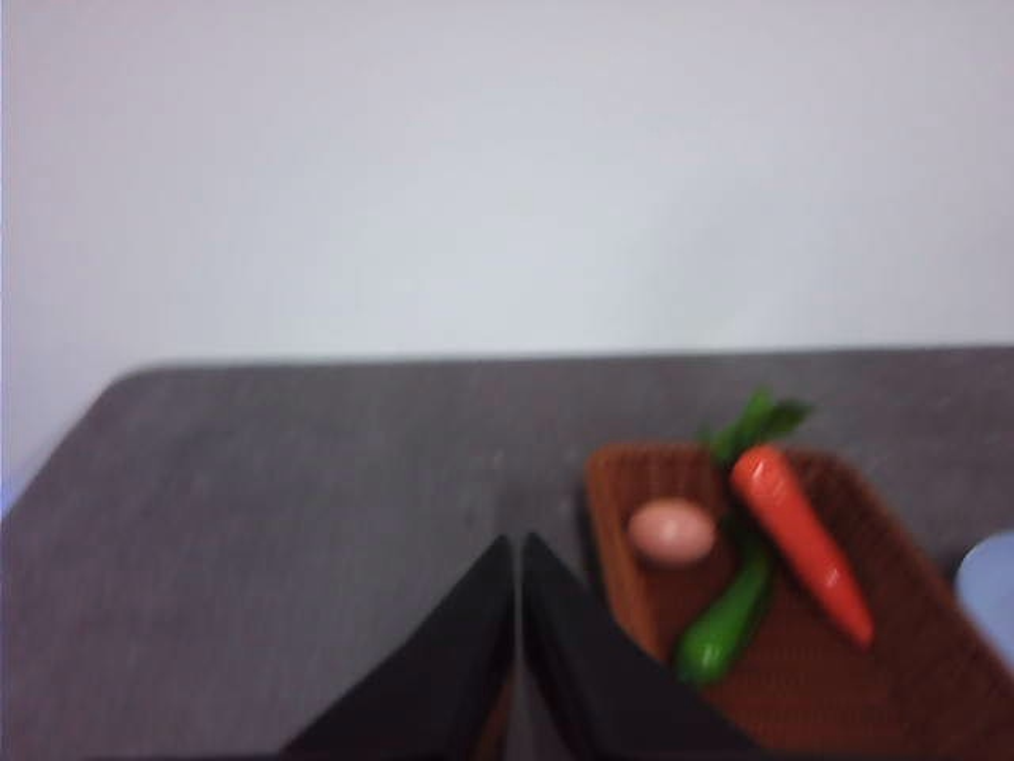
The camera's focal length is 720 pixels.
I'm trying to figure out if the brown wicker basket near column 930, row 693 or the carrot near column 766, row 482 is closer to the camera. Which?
The brown wicker basket.
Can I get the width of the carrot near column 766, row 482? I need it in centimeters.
3.2cm.
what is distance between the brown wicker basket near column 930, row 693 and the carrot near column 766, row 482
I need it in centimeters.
15.3cm.
